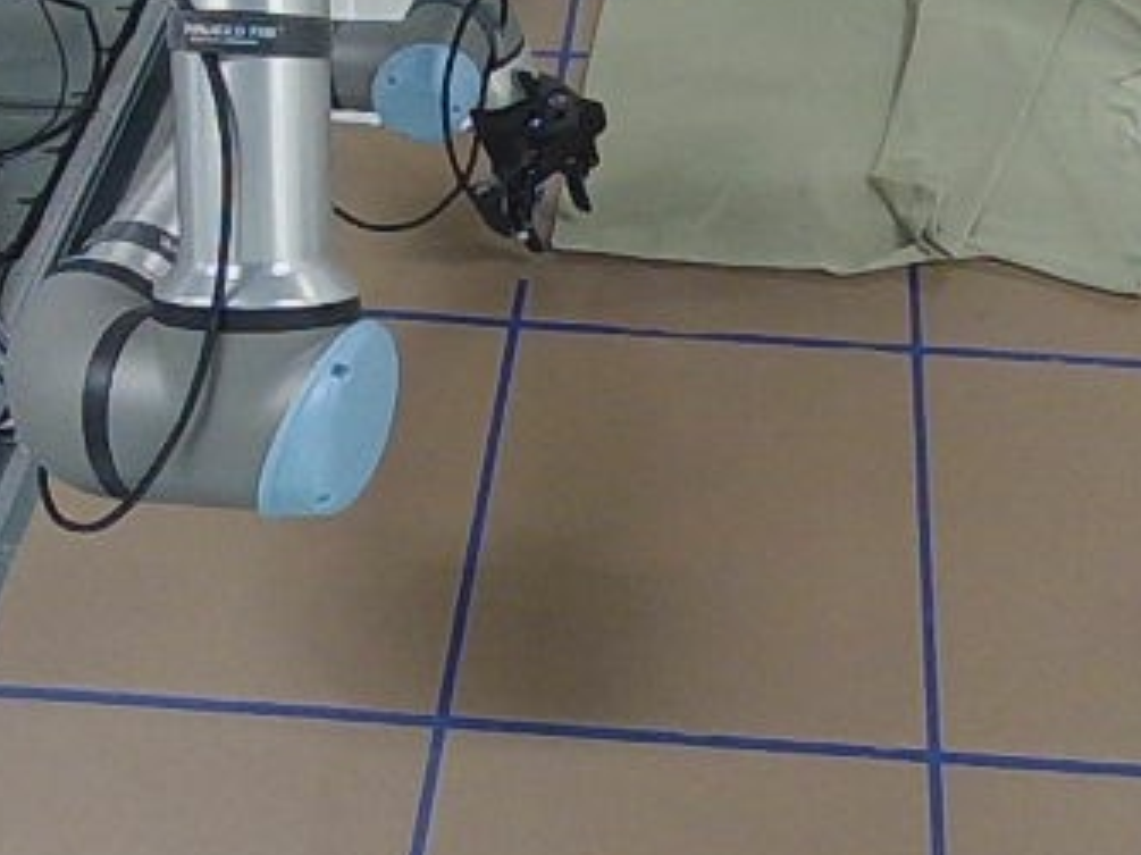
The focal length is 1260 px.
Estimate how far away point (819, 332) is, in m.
1.250
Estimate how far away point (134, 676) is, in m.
1.040
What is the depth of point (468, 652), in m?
1.056
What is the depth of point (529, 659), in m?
1.051
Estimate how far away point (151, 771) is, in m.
0.997
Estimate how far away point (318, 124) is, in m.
0.706
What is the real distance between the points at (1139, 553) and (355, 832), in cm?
69.9
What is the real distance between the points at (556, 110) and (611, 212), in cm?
22.3
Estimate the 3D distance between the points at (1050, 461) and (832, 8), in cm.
65.5
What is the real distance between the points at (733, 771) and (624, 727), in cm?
9.4
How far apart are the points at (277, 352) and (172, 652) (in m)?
0.484
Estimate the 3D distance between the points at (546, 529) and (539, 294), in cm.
26.6
